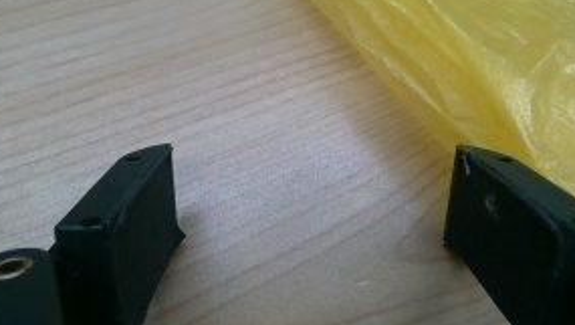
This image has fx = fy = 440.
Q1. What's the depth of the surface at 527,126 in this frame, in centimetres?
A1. 10.1 cm

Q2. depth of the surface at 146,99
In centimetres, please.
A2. 12.4 cm

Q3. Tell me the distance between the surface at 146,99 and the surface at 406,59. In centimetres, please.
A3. 7.6 cm

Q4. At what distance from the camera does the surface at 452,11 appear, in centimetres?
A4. 12.3 cm

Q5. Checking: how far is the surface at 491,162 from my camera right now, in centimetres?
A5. 8.5 cm

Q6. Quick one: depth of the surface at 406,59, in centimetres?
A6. 12.9 cm

